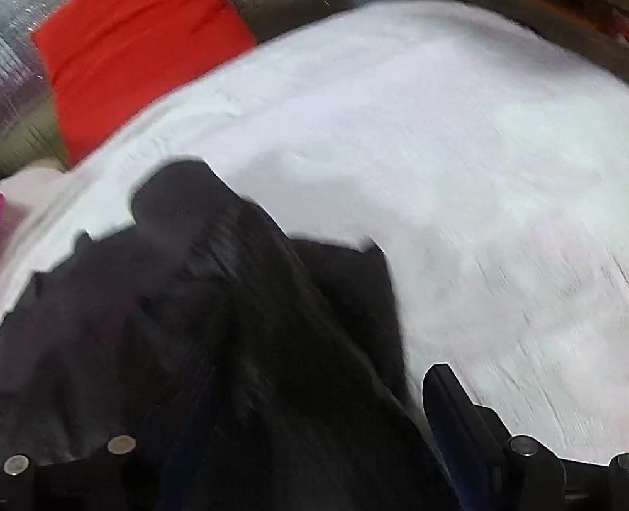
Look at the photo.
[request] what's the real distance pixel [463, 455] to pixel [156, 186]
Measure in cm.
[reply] 24.5
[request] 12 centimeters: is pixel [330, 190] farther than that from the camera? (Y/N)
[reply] Y
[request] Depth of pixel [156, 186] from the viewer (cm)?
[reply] 25.1
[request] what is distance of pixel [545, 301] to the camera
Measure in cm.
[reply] 17.4
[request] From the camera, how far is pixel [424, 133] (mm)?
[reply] 271
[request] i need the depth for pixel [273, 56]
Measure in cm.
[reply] 47.3
